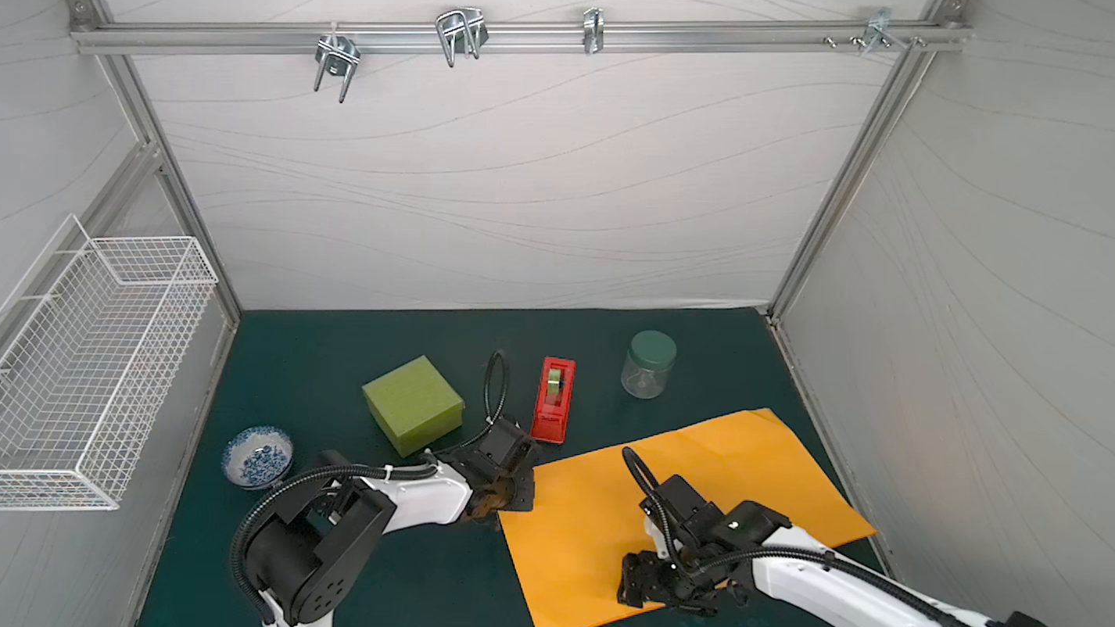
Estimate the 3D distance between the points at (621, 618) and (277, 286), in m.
0.934
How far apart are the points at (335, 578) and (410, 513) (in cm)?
12.0
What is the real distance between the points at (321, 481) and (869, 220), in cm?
102.3
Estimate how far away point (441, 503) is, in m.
0.638
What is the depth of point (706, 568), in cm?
60.2
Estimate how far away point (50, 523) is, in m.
0.736
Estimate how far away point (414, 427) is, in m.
0.971
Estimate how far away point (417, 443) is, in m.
1.013
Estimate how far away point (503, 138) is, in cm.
97.6
